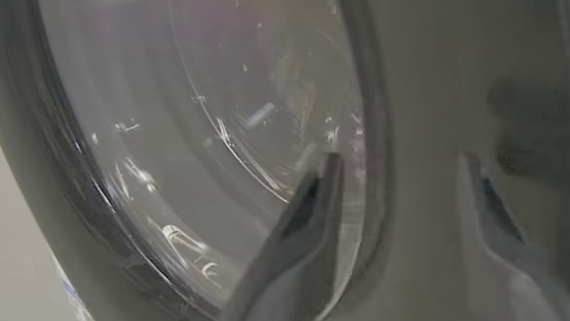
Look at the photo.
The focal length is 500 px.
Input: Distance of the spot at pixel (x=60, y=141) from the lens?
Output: around 34.9 centimetres
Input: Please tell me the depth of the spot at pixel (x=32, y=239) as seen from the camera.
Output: around 87.4 centimetres
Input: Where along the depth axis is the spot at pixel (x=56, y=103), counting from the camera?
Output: around 33.9 centimetres
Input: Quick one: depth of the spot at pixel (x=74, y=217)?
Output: around 36.4 centimetres
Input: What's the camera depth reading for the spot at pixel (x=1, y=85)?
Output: around 33.7 centimetres
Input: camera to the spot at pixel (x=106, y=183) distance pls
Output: around 35.2 centimetres
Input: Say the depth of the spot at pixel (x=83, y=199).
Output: around 35.9 centimetres
